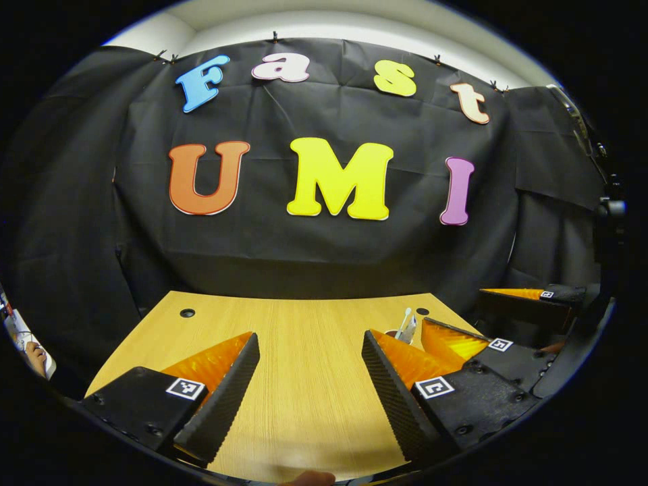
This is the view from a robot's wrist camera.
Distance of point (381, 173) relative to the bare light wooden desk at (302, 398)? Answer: around 0.565 meters
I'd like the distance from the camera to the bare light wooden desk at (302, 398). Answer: around 0.241 meters
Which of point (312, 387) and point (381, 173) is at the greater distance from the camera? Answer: point (381, 173)
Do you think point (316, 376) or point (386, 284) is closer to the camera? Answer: point (316, 376)
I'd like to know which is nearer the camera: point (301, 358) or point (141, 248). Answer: point (301, 358)
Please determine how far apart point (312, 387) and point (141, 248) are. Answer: around 0.617 meters
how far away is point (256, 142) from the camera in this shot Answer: around 0.459 meters
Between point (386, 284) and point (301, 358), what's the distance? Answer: around 0.352 meters
